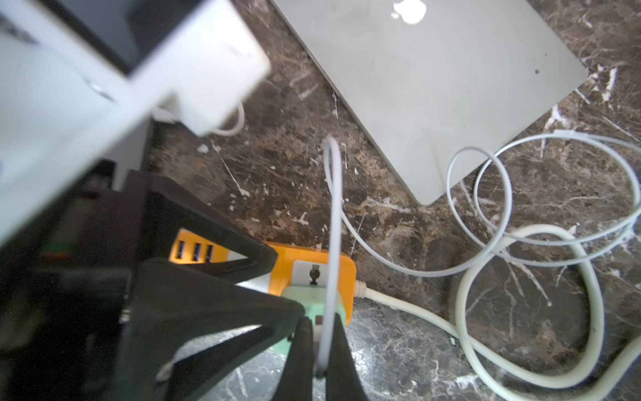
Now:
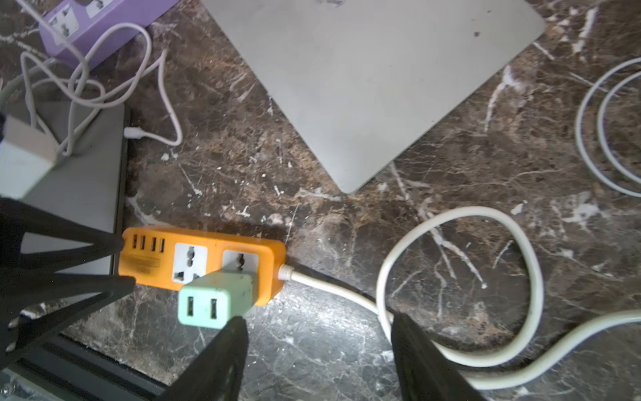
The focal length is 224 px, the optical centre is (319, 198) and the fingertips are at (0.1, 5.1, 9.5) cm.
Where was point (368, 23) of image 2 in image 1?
[441, 44]
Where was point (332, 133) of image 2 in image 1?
[410, 144]
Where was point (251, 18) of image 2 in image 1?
[323, 18]
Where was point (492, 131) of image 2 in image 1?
[547, 158]
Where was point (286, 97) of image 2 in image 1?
[359, 102]
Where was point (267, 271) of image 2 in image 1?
[348, 287]
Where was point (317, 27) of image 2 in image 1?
[393, 38]
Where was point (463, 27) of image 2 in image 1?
[526, 64]
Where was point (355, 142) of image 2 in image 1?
[431, 154]
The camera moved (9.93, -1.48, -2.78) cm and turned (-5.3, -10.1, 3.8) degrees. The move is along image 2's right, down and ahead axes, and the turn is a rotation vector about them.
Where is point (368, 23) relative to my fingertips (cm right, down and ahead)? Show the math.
In image 1: (441, 44)
Lens distortion: small
Without the rotation = (441, 44) rotated by (5.3, 10.1, -3.8) degrees = (497, -23)
Shift in x = 497 − 368 = 129 px
Pixels from centre = 497 − 319 = 178 px
Depth = (focal length × move right − pixels from centre × move ahead) / shift = (224 × 9.93 − 178 × (-2.78)) / 129 = (2224.32 − (-494.84)) / 129 = 2719.16 / 129 = 21.1 cm
Right of the camera ≈ 4.6 cm
Down from the camera ≈ -15.4 cm
From the fingertips = (right, down, depth) − fingertips = (4.6, -15.4, 21.1) − (0.1, 5.1, 9.5) = (4.5, -20.5, 11.6) cm
Would closing now pinch that exact spot? no
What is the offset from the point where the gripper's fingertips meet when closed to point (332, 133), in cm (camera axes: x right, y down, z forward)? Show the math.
In image 1: (410, 144)
Lens distortion: small
Without the rotation = (410, 144) rotated by (5.3, 10.1, -3.8) degrees = (459, 107)
Shift in x = 459 − 332 = 127 px
Pixels from centre = 459 − 319 = 140 px
Depth = (focal length × move right − pixels from centre × move ahead) / shift = (224 × 9.93 − 140 × (-2.78)) / 127 = (2224.32 − (-389.2)) / 127 = 2613.52 / 127 = 20.6 cm
Right of the camera ≈ 1.2 cm
Down from the camera ≈ -5.6 cm
From the fingertips = (right, down, depth) − fingertips = (1.2, -5.6, 20.6) − (0.1, 5.1, 9.5) = (1.1, -10.7, 11.1) cm
Would closing now pinch that exact spot? no
